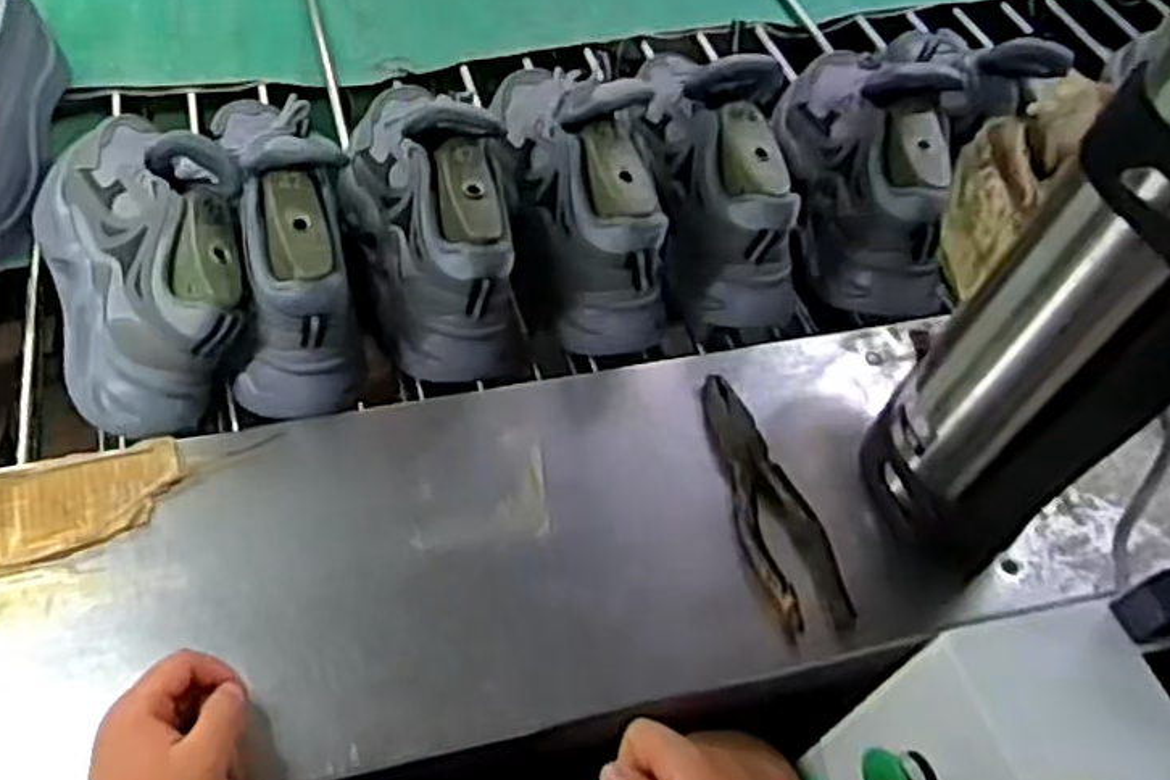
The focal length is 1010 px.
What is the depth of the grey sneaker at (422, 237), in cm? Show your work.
Opposite edges: (412, 84), (438, 389)
Physical size across the line of sight ≈ 25.1 cm
Size in the image = √((438 − 412)² + (389 − 84)²) = 306 px
Distance from the camera = focal length × physical size ÷ size in the image = 1010 × 25.1 ÷ 306 = 82.8 cm
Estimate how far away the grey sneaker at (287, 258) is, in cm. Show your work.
Opposite edges: (266, 103), (291, 422)
Physical size across the line of sight ≈ 24.7 cm
Size in the image = √((291 − 266)² + (422 − 103)²) = 320 px
Distance from the camera = focal length × physical size ÷ size in the image = 1010 × 24.7 ÷ 320 = 78.0 cm
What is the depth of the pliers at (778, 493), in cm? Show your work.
Opposite edges: (722, 376), (833, 633)
Physical size across the line of sight ≈ 19.9 cm
Size in the image = √((833 − 722)² + (633 − 376)²) = 280 px
Distance from the camera = focal length × physical size ÷ size in the image = 1010 × 19.9 ÷ 280 = 71.8 cm
